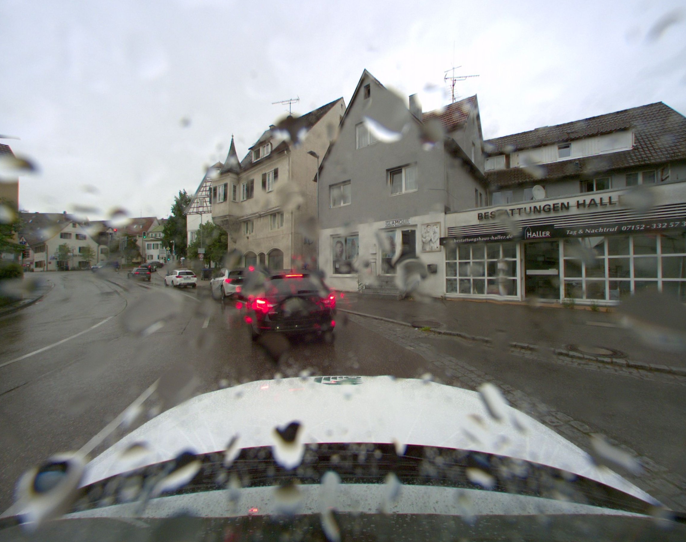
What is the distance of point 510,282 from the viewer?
37.5 feet

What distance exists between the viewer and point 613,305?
8985 millimetres

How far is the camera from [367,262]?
15.2m

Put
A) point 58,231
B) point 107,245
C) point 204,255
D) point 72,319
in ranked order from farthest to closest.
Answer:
point 58,231 → point 107,245 → point 204,255 → point 72,319

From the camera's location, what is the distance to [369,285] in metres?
13.8

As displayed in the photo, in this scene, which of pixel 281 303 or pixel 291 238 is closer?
pixel 281 303

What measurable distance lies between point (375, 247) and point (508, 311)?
7.19m

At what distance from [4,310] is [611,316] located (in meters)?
21.0

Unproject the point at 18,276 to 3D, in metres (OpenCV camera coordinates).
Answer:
(-15.39, 0.26, 13.26)

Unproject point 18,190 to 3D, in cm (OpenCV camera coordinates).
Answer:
(-2504, -614, 2146)

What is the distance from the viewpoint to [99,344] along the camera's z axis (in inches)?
239

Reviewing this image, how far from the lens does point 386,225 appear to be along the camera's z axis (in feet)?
47.6

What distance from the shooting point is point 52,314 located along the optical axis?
409 inches

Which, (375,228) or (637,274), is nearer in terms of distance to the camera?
(637,274)

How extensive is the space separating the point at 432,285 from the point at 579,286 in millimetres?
4964

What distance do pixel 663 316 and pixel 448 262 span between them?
6.26 meters

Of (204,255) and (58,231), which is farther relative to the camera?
(58,231)

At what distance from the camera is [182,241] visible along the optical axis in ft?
222

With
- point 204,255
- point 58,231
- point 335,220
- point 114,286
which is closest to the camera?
point 335,220

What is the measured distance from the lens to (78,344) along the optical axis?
20.1 feet

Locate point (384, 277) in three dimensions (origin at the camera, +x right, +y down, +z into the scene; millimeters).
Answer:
(1947, 306, 13867)

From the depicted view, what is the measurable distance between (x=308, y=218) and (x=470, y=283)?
12.4m

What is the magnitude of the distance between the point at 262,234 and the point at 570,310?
61.6 ft
